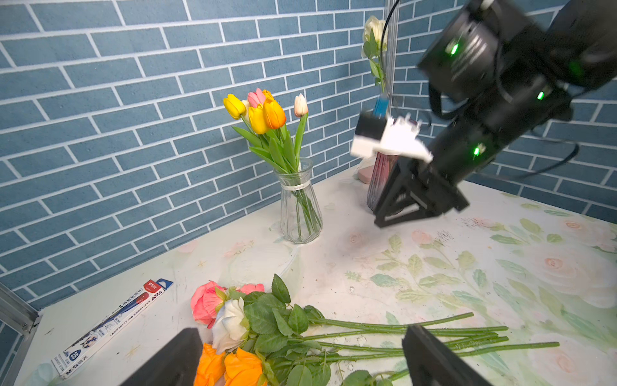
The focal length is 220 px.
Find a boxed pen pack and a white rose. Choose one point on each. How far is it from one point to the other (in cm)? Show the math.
Boxed pen pack: pixel (71, 358), depth ≈ 37.2 cm
White rose: pixel (230, 333), depth ≈ 31.4 cm
Difference in the image plane ≈ 30.5 cm
Depth difference = 37.2 - 31.4 = 5.8 cm
Distance = √(difference in the image plane² + depth difference²) = √(30.5² + 5.8²) = 31.0 cm
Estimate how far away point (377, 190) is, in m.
0.573
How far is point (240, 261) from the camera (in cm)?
52.2
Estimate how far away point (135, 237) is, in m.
0.559
